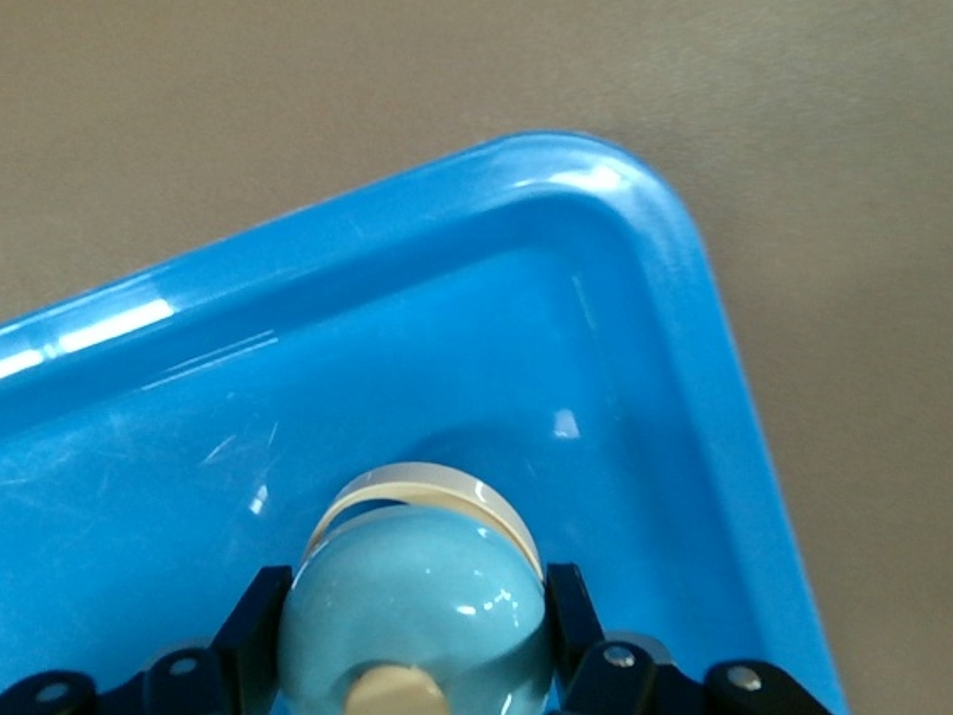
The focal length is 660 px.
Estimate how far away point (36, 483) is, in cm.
17.7
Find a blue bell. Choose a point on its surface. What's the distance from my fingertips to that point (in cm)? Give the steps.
Where the fingertips would meet: pixel (418, 592), depth ≈ 16.4 cm
Blue bell: pixel (419, 624), depth ≈ 11.7 cm
Ahead = object depth - fingertip depth = 11.7 - 16.4 = -4.7 cm
Right of the fingertips ≈ 0.3 cm
Down from the fingertips ≈ -1.1 cm
Straight-line distance = sqrt(ahead^2 + right^2 + down^2) = sqrt((-4.7)^2 + 0.3^2 + (-1.1)^2) = 4.8 cm
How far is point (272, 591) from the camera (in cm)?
14.1
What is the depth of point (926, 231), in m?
0.176
